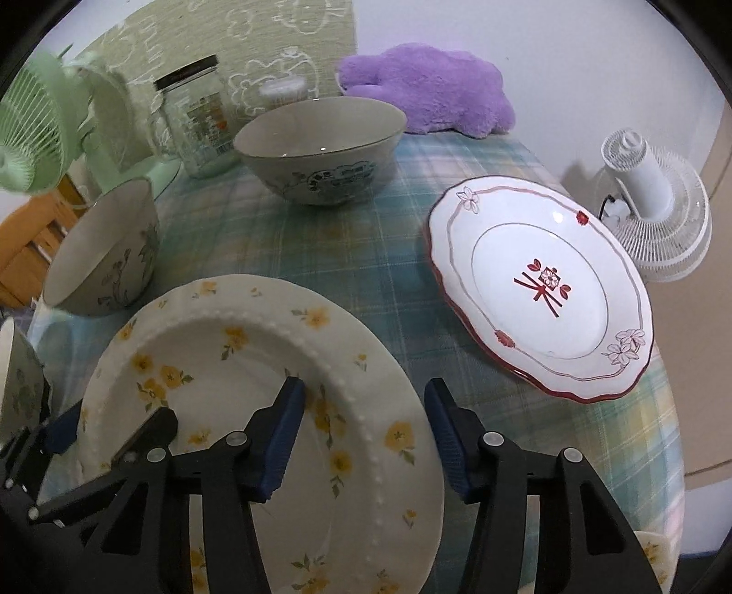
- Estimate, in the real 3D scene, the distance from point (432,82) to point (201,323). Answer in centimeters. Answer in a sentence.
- Measured in 3D, the distance from point (432,82) to point (201,323) is 32.2 centimeters.
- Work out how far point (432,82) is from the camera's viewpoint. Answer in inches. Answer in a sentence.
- In this image, the depth of point (432,82) is roughly 9.0 inches.
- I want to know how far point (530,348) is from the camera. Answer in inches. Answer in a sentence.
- The distance between the lens and point (530,348) is 5.5 inches.
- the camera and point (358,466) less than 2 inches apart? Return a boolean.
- False
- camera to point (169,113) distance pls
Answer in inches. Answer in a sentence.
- The camera is separated from point (169,113) by 7.0 inches.
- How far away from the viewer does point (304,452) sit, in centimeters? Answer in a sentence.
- In camera coordinates, point (304,452) has a depth of 11.2 centimeters.
